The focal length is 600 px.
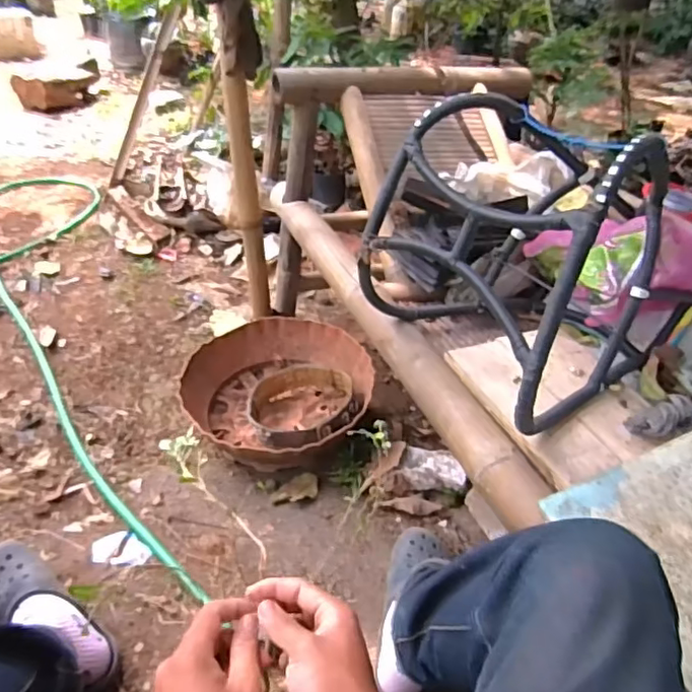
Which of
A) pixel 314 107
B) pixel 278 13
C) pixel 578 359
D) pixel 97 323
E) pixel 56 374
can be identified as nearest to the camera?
pixel 578 359

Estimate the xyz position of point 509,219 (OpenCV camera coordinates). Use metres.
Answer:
(0.185, -0.142, 0.679)

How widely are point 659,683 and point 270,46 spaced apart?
2.152 m

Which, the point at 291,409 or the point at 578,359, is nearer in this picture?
the point at 578,359

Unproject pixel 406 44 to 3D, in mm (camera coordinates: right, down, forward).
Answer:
(222, -1111, 2217)

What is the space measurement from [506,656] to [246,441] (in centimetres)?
82.1

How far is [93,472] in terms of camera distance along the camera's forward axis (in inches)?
45.66

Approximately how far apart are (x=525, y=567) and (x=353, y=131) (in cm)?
97.7

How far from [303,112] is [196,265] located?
71.8 centimetres

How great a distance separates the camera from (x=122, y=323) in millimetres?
1585

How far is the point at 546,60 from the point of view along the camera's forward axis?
96.26 inches

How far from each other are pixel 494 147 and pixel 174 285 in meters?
0.935

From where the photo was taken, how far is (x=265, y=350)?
53.87 inches

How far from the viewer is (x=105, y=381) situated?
1.398 metres

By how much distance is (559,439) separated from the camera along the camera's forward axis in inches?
31.05

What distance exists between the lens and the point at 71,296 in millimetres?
1709

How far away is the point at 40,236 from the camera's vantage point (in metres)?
2.033

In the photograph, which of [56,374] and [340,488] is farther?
[56,374]

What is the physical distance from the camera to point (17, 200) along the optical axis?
2255 mm

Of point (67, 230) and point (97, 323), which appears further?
point (67, 230)

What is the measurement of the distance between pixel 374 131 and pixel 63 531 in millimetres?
953

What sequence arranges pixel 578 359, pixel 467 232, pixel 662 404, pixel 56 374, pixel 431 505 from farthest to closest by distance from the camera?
1. pixel 56 374
2. pixel 431 505
3. pixel 578 359
4. pixel 662 404
5. pixel 467 232

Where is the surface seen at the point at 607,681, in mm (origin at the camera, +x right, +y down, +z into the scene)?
(170, 218, 392)
